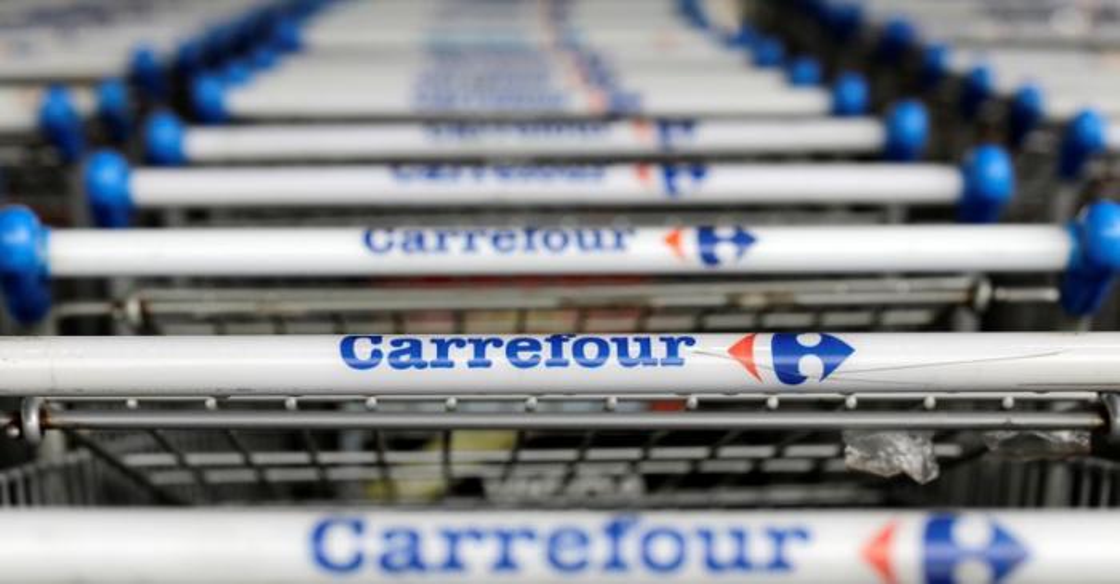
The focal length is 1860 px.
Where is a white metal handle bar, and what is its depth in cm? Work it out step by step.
Location: (557, 184)
Edges: (90, 191), (1012, 184)
Size in pixels = sqrt((1012 - 90)^2 + (191 - 184)^2) = 922 px
Actual size: about 54.2 cm
Depth = focal length * actual size / size in pixels = 1860 * 54.2 / 922 = 109.3 cm
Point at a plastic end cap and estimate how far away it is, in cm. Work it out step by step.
Location: (109, 189)
Edges: (103, 151), (114, 226)
Size in pixels = sqrt((114 - 103)^2 + (226 - 151)^2) = 76 px
Actual size: about 4.4 cm
Depth = focal length * actual size / size in pixels = 1860 * 4.4 / 76 = 107.7 cm
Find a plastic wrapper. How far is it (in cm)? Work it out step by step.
Location: (1037, 444)
Edges: (984, 444), (1090, 445)
Size in pixels = sqrt((1090 - 984)^2 + (445 - 444)^2) = 106 px
Actual size: about 5.1 cm
Depth = focal length * actual size / size in pixels = 1860 * 5.1 / 106 = 89.5 cm
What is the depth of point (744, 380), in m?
0.84
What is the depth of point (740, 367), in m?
0.84
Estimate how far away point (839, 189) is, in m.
1.10
